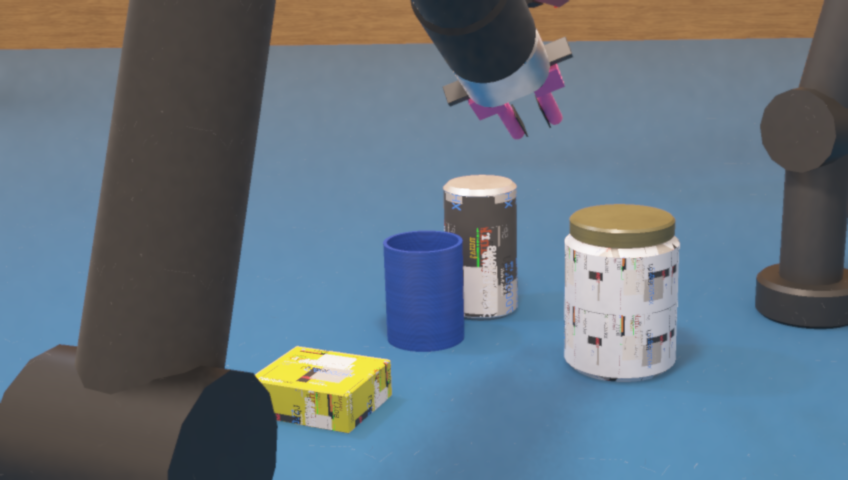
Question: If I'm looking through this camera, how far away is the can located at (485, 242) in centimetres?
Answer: 97.2

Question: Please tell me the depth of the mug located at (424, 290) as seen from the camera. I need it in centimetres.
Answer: 91.3

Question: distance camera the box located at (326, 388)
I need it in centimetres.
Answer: 78.8

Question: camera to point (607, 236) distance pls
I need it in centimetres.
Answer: 82.4

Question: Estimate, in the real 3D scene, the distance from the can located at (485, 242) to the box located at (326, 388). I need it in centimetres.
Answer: 24.5

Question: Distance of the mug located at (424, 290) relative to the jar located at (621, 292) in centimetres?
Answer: 17.1

